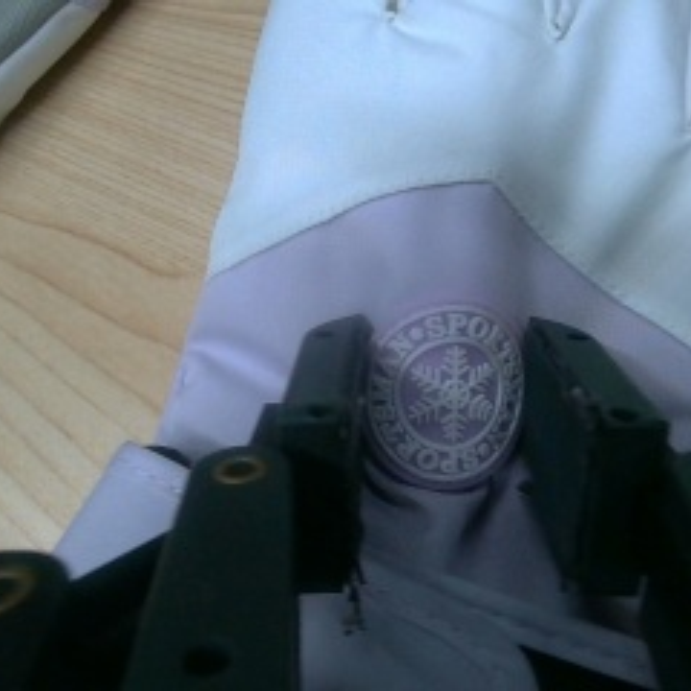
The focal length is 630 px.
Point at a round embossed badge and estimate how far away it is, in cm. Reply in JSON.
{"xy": [447, 361], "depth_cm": 9.2}
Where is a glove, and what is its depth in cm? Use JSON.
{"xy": [519, 159], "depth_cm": 9.7}
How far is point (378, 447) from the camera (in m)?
0.090
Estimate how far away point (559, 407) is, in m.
0.078
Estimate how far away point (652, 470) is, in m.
0.070
